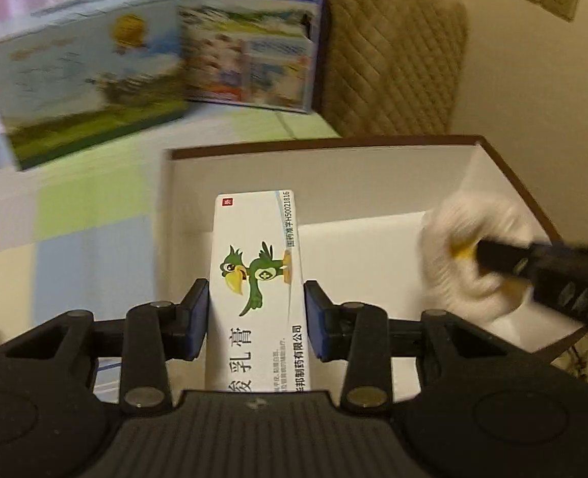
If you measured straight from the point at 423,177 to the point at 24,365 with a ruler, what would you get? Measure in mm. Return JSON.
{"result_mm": 421}

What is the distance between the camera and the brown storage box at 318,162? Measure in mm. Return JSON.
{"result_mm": 368}

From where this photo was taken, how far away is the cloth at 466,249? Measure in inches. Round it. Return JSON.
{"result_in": 8}

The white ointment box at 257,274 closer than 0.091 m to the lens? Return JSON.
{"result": false}

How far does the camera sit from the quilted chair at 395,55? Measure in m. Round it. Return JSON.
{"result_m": 0.70}

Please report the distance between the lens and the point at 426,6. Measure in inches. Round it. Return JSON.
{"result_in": 26}

